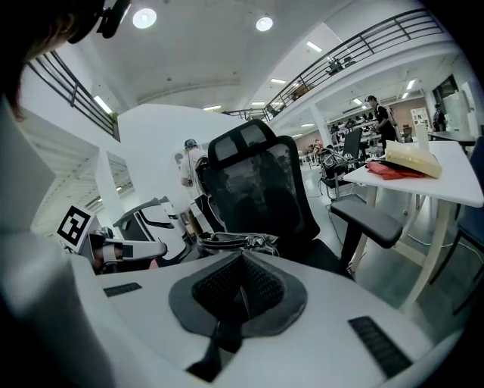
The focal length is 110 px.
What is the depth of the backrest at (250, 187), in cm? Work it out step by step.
Actual size: about 45.7 cm
Edge pixels: (213, 198), (300, 174)
Size in the image = sqrt((300 - 213)^2 + (198 - 174)^2) = 90 px
Depth = focal length * actual size / size in the image = 110 * 45.7 / 90 = 55.9 cm
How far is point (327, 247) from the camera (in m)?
0.437
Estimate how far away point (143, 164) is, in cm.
189.6
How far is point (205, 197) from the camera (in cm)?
122.7
